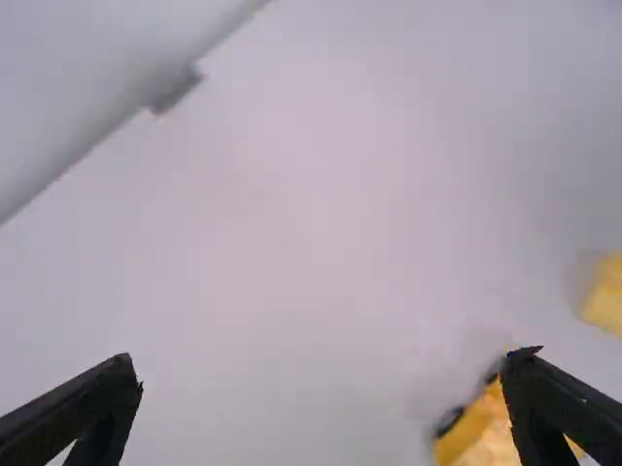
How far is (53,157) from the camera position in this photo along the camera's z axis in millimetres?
408

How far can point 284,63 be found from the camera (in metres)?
0.398

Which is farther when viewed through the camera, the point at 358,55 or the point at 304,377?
the point at 358,55

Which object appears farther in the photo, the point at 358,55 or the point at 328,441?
the point at 358,55

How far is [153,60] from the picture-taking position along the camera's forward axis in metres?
0.413

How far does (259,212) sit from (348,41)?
20.8 cm

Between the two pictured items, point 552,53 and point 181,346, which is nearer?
point 181,346

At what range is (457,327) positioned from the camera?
0.898 feet

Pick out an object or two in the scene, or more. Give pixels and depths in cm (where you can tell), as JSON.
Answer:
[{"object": "car", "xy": [476, 431], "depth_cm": 22.1}, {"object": "block", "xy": [607, 296]}]

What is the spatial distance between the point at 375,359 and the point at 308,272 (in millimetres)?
85

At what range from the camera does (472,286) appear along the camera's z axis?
282mm

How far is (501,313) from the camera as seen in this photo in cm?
27.2

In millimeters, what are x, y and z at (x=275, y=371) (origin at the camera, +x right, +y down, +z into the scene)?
(-33, 101, 285)

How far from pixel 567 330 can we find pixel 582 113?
18.5cm

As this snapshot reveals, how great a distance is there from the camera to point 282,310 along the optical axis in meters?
0.301

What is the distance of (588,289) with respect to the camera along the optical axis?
0.877 ft

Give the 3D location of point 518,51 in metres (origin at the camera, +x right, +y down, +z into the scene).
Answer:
(0.185, -0.172, 0.350)

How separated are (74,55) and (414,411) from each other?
0.430 m
